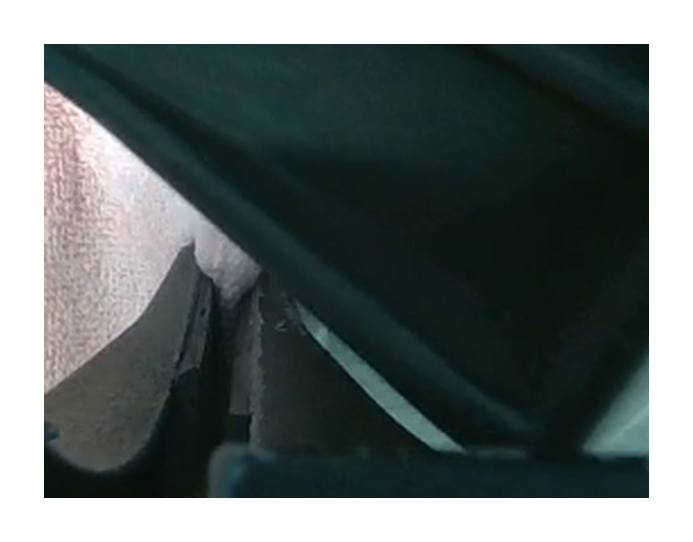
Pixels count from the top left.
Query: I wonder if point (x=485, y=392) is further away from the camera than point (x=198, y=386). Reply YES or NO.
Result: NO
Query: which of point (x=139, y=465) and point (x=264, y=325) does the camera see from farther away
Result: point (x=264, y=325)
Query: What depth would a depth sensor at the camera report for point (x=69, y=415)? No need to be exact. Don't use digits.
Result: eight centimetres
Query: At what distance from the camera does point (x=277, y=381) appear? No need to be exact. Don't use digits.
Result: nine centimetres
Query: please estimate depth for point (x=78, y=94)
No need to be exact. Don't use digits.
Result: eight centimetres
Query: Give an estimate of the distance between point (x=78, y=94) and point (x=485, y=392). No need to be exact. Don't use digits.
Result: five centimetres
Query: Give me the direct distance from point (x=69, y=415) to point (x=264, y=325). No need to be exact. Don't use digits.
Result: three centimetres
